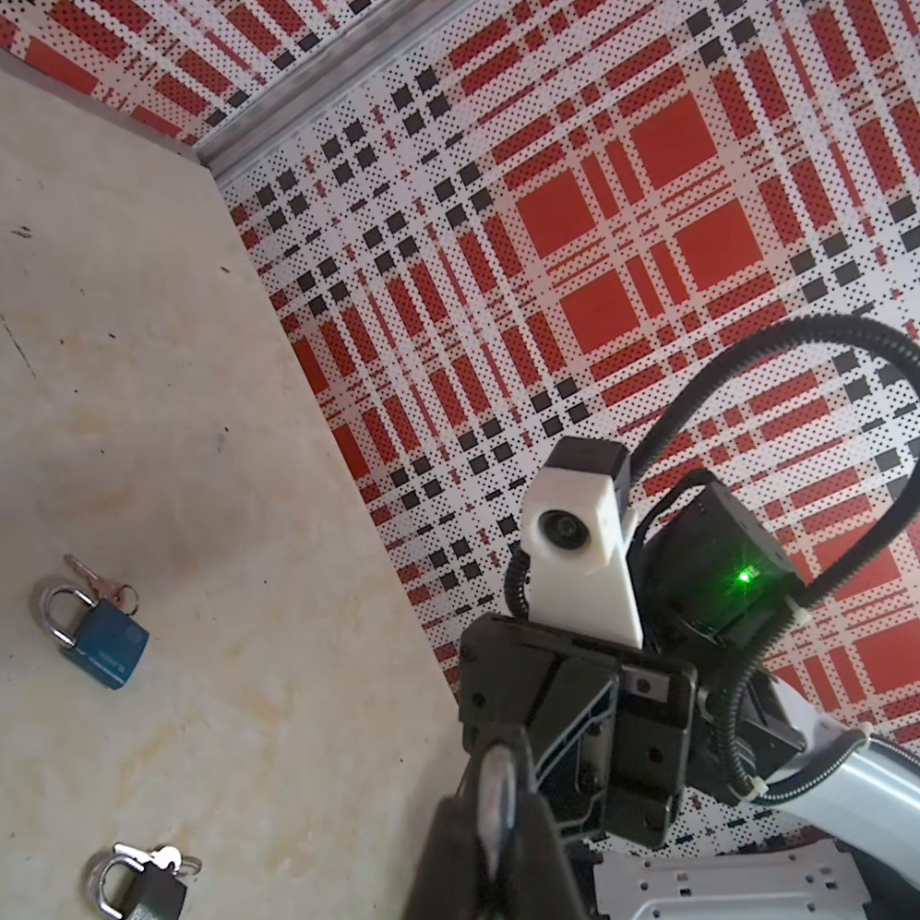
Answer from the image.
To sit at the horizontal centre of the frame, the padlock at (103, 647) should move right.
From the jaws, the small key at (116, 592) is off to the left as seen in the photo.
